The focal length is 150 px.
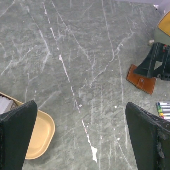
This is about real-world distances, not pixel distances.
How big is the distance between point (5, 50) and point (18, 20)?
12.5cm

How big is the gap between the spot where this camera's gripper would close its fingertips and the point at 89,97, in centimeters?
30.8

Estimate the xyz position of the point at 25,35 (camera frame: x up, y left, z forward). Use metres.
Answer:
(0.156, 0.187, 0.479)

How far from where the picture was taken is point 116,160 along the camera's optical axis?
1.311 feet

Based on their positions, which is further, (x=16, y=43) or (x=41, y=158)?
(x=16, y=43)

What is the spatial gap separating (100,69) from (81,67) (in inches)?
2.54

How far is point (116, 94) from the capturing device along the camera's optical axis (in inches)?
19.35

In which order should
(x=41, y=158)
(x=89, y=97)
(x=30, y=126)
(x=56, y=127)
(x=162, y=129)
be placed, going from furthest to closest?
(x=89, y=97) > (x=56, y=127) > (x=41, y=158) > (x=30, y=126) > (x=162, y=129)

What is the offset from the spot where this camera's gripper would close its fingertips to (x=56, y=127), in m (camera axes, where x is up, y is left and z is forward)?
(-0.089, 0.069, 0.239)

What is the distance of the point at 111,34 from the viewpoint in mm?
608

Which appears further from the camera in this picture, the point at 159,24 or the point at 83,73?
the point at 159,24

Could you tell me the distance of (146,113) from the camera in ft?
0.35

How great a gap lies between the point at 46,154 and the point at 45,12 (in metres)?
0.47

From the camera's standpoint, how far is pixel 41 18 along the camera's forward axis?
532mm

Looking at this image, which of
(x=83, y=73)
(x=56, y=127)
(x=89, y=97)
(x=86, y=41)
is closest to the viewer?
(x=56, y=127)

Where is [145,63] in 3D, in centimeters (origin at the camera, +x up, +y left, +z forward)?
(6.5, -18.2, 46.0)

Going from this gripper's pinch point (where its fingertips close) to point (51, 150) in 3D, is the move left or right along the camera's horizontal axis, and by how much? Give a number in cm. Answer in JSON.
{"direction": "left", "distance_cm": 7.4}

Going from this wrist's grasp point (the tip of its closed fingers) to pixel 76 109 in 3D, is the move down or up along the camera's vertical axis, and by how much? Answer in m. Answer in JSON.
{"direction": "down", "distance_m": 0.050}

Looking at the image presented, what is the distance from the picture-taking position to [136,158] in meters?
0.12

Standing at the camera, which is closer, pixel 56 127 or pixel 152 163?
pixel 152 163

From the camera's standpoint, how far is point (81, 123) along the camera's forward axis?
1.357 feet

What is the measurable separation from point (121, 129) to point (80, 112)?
0.433ft

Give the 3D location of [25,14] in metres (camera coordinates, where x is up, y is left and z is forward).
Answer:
(0.238, 0.200, 0.516)

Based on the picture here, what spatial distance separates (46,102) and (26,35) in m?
0.23

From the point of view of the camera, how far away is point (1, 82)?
1.295ft

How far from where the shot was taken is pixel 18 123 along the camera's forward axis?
0.363 ft

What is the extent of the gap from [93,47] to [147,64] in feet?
0.64
